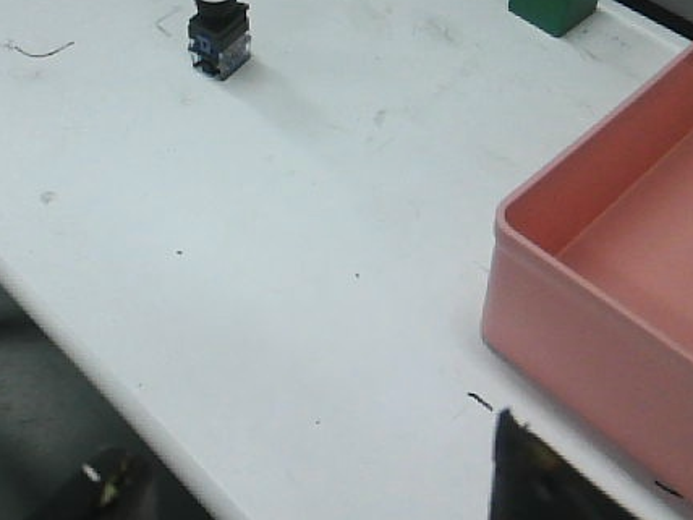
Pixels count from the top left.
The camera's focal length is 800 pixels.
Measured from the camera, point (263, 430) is 40.7 cm away.
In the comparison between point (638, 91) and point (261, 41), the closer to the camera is point (638, 91).
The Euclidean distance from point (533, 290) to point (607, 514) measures 29.4 cm.
